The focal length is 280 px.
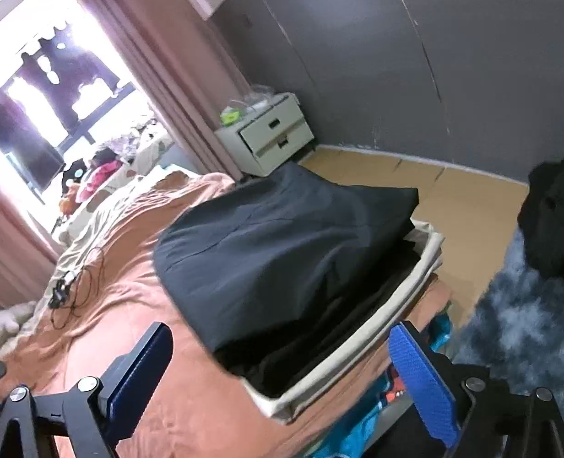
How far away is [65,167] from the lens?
6.302ft

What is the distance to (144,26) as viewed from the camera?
4.315ft

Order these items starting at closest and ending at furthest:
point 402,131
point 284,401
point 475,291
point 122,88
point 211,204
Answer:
point 284,401 → point 211,204 → point 475,291 → point 402,131 → point 122,88

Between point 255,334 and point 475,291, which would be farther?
point 475,291

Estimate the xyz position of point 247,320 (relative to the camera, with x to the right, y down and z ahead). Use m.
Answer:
(-0.029, 0.078, 0.230)

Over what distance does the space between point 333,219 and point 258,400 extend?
9.05 inches

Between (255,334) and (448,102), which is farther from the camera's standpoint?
(448,102)

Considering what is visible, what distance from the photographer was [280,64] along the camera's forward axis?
150.4 centimetres

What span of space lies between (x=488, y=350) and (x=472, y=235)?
0.412 m

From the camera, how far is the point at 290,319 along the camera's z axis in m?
0.241

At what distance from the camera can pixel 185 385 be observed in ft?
1.308

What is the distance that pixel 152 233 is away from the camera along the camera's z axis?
0.939 meters

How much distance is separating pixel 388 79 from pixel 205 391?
4.179 ft

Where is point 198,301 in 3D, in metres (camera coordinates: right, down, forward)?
(-0.088, 0.076, 0.282)

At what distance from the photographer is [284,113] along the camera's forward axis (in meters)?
1.599

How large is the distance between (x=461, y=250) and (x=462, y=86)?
1.986 feet

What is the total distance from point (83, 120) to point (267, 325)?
9.425 feet

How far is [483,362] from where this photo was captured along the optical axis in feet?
1.678

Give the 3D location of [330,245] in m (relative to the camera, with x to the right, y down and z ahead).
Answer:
(0.050, 0.017, 0.288)

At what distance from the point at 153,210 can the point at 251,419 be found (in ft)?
2.844

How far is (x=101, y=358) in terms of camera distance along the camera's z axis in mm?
591

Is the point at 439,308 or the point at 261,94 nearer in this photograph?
the point at 439,308

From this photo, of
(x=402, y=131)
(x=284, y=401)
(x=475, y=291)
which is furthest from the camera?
(x=402, y=131)
